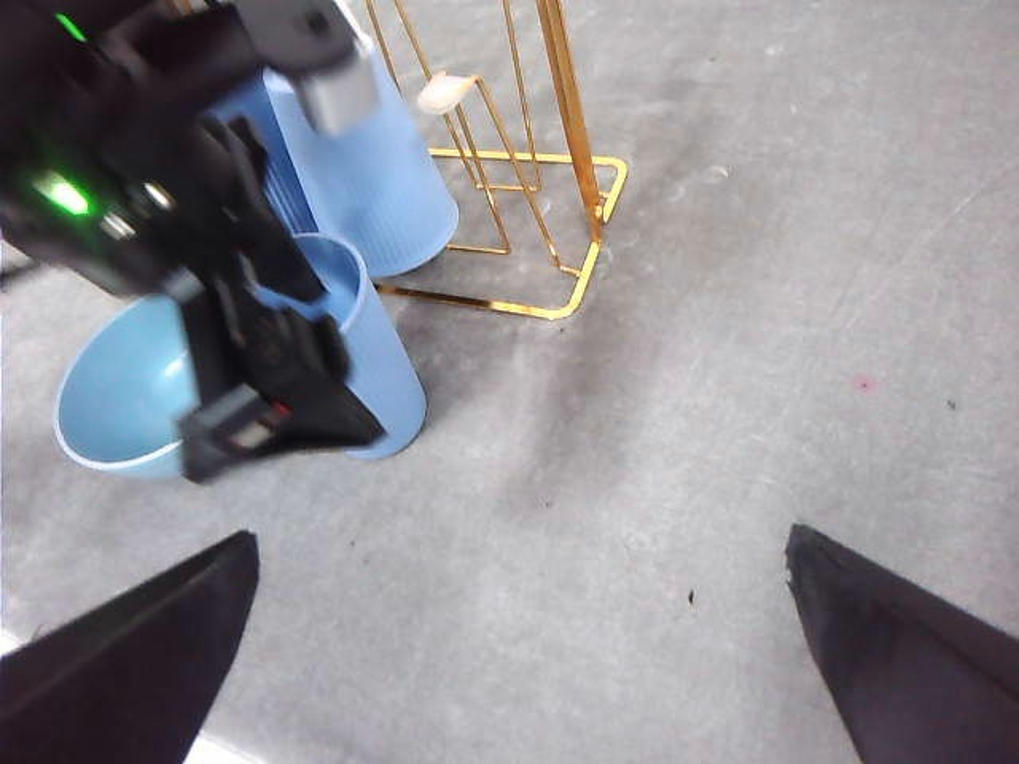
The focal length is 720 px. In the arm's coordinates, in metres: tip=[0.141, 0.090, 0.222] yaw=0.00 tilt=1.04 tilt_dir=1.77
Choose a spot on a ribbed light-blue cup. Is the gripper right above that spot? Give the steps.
Ribbed light-blue cup: at (376, 194)
Going straight down, the gripper lands at: (686, 754)
Error right in the picture ≈ -0.114 m
Error up in the picture ≈ 0.249 m
Picture right, in the arm's axes = (cos(yaw), sin(yaw)) = (cos(0.00), sin(0.00)) = (1.000, 0.000)
Picture up, in the arm's axes = (-sin(yaw), cos(yaw)) = (0.000, 1.000)
Move = error right · picture right + error up · picture up = -0.114 · (1.000, 0.000) + 0.249 · (0.000, 1.000) = (-0.114, 0.249) m
New position = tip + move = (0.141, 0.090) + (-0.114, 0.249) = (0.027, 0.339) m
Length of the move = √((-0.114)² + 0.249²) = 0.274 m
Lined up (within 0.02 m)? 0.274 ≥ 0.02, so no
